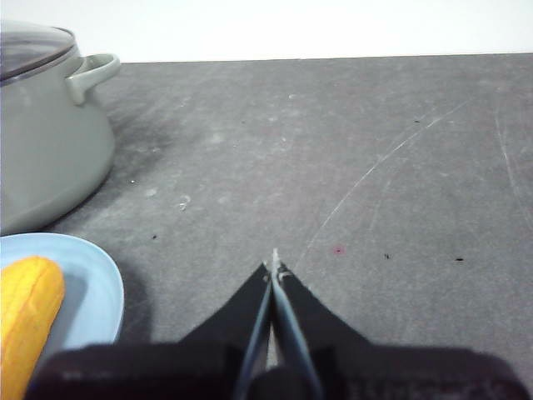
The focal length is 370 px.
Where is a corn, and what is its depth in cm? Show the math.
Position in the image: (32, 285)
Opposite edges: (32, 256), (32, 372)
Size in pixels = 372 - 256 = 116 px
True size ~ 7.6 cm
Depth = focal length * true size / size in pixels = 370 * 7.6 / 116 = 24.2 cm
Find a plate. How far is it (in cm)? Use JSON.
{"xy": [89, 316], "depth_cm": 25.7}
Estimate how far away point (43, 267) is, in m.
0.25
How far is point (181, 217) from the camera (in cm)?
34.8
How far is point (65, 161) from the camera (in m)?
0.32
